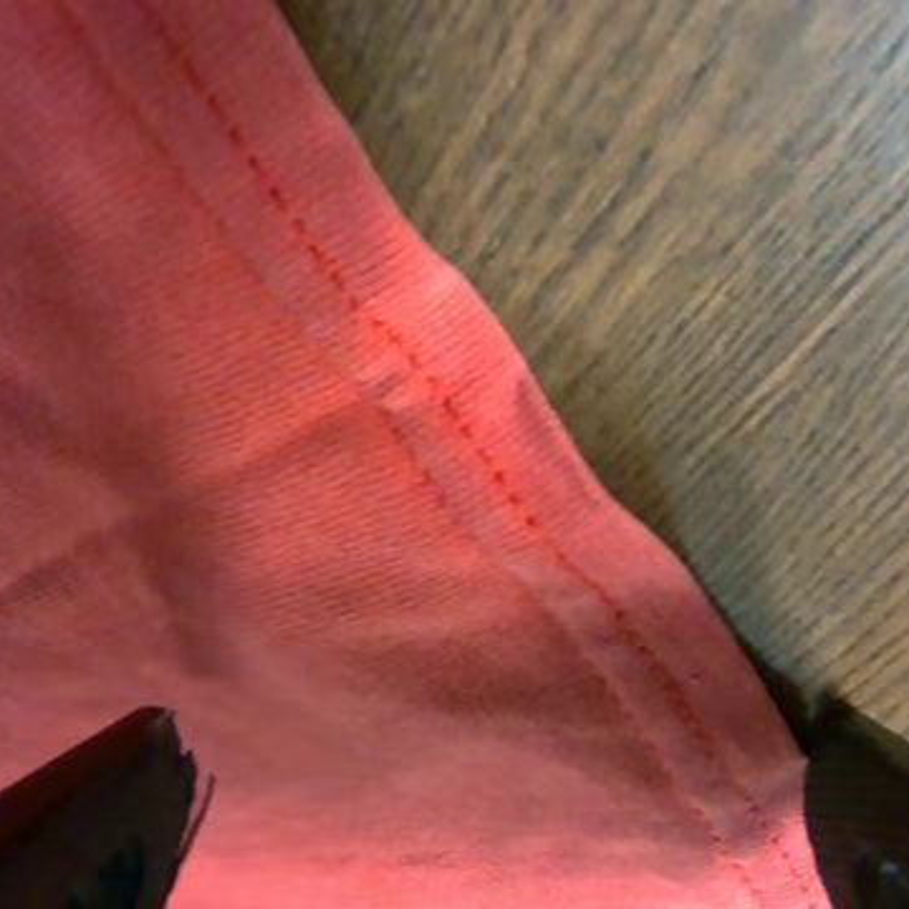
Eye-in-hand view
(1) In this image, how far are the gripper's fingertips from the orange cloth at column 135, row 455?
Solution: 0.052 metres away.
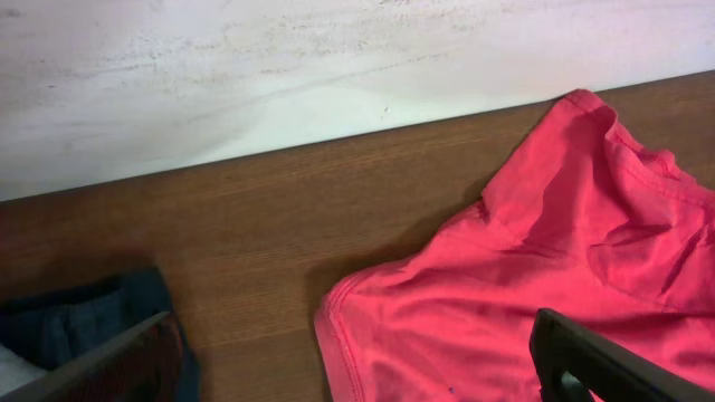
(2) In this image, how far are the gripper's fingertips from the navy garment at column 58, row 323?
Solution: 0.230 metres away.
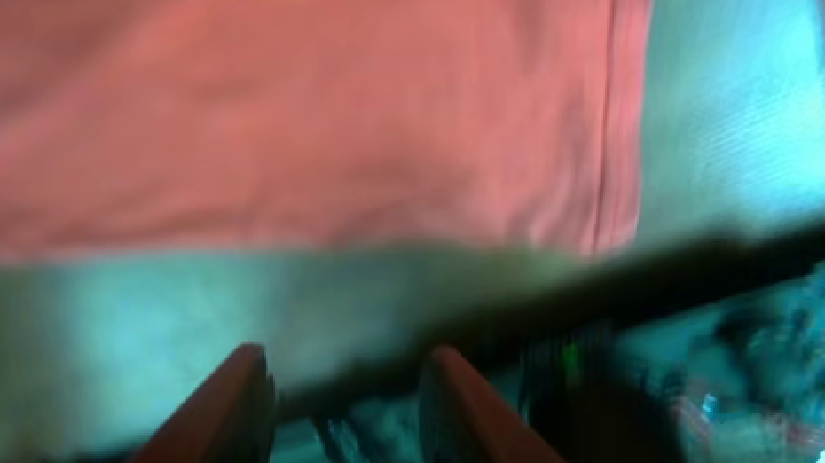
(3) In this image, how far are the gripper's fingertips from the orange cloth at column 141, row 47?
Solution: 0.211 metres away.
